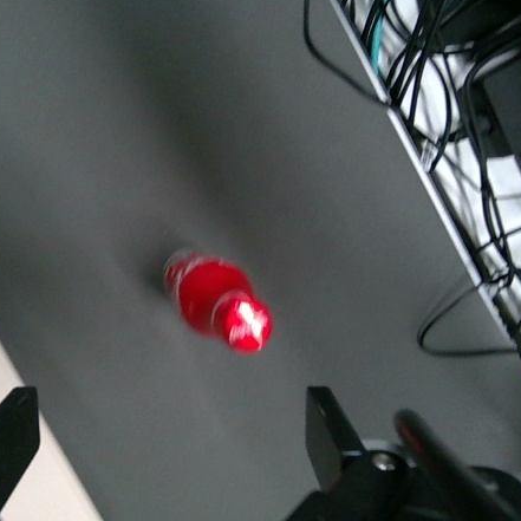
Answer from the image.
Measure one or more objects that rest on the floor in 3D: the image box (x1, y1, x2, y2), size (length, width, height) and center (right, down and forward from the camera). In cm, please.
red bottle: [164, 250, 273, 352]; [4.2, 3.9, 17.6]; [-4.0, 1.7, 30.5] cm

